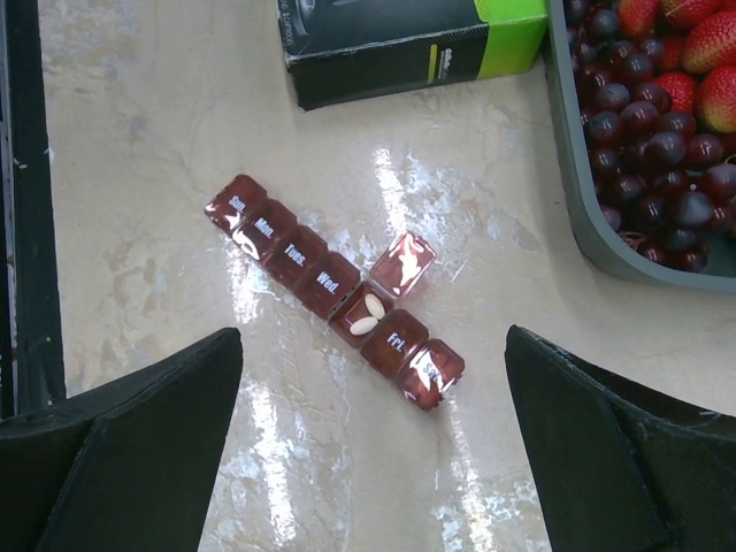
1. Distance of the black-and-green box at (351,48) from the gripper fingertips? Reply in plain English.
The distance separating the black-and-green box at (351,48) from the fingertips is 228 mm.
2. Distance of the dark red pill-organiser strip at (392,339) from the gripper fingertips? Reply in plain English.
The distance separating the dark red pill-organiser strip at (392,339) from the fingertips is 130 mm.
